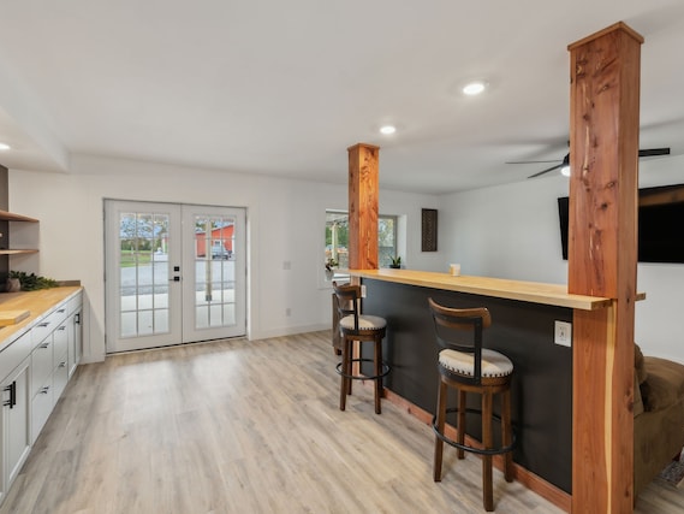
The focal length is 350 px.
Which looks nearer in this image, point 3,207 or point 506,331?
point 506,331

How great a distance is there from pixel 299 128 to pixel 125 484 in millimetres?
2925

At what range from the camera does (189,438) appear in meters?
2.60

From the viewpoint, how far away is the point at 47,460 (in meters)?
2.32

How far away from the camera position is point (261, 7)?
1.66m

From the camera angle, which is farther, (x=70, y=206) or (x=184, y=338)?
(x=184, y=338)

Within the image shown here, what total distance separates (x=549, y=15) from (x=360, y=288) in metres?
2.32

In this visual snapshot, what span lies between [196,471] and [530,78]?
329cm

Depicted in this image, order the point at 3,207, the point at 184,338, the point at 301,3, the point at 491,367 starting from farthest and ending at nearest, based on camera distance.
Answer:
the point at 184,338
the point at 3,207
the point at 491,367
the point at 301,3

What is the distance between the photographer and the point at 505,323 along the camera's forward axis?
87.1 inches

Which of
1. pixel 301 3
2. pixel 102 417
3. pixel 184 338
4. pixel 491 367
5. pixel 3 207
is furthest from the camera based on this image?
pixel 184 338

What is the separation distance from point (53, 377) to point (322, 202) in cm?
401

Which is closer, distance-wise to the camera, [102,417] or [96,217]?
[102,417]

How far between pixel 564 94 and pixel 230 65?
2.29 m

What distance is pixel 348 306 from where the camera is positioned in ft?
10.1

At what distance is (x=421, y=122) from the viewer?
3113 millimetres

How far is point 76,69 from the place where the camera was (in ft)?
7.26

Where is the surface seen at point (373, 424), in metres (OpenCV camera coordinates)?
(0.25, 1.32, 2.81)

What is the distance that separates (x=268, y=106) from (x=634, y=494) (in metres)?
3.38

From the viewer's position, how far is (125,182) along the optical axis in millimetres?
4403

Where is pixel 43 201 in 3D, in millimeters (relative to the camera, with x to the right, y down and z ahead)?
(-3368, -625, 4038)

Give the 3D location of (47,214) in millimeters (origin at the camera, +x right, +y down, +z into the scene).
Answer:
(-3344, -478, 4057)

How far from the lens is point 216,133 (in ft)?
11.1
